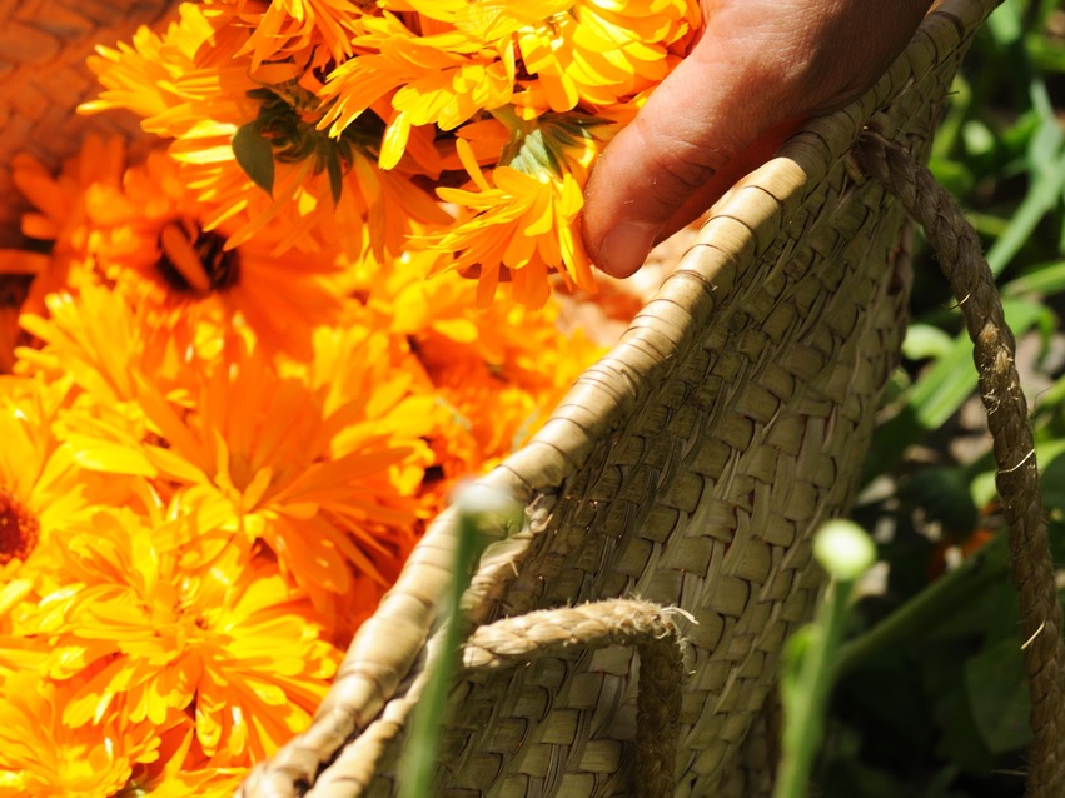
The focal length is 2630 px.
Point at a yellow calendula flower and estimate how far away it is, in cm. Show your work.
Location: (279, 453)
Endpoints: (65, 418), (417, 479)
Apparent size = sqrt((417 - 65)**2 + (479 - 418)**2) = 357 px
Real size ~ 8.7 cm
Distance = focal length * real size / apparent size = 2630 * 8.7 / 357 = 64.1 cm
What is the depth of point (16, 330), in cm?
74.2
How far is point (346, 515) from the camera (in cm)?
63.9
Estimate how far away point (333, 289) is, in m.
0.722
